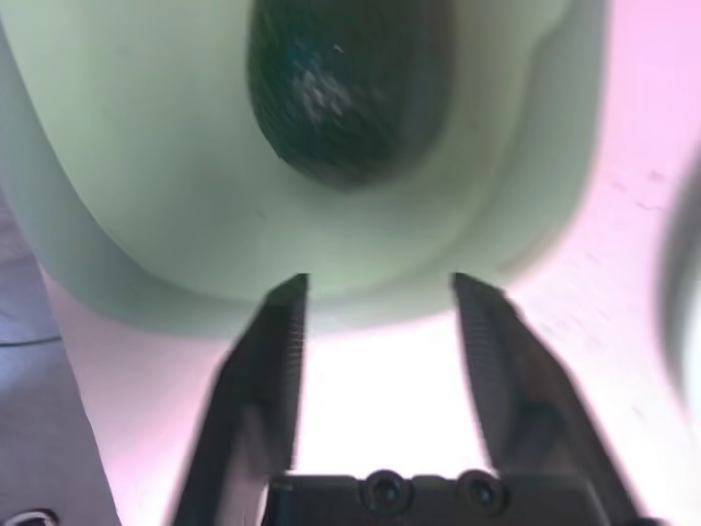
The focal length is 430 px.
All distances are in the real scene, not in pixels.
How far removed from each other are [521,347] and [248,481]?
59mm

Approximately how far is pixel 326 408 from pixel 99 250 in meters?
0.104

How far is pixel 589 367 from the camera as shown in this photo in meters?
0.166

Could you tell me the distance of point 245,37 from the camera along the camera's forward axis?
0.447 ft

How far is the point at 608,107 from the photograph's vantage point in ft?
0.457

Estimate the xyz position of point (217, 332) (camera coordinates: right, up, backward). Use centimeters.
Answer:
(-4.8, -2.6, -16.3)

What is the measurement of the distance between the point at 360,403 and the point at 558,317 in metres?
0.083

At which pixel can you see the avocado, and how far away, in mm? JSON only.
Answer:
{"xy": [348, 93], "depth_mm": 130}

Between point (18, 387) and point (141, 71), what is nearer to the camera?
point (141, 71)

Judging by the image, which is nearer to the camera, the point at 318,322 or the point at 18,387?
the point at 318,322

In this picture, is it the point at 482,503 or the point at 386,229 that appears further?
the point at 386,229

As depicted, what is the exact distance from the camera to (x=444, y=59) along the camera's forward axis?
136 mm

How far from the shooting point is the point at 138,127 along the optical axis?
14.3 centimetres

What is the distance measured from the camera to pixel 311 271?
157mm

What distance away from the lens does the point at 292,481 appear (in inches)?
2.45

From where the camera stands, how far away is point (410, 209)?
0.150 metres

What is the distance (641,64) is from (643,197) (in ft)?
0.140

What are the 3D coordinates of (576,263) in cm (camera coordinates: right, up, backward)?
(8.3, 0.0, -15.3)
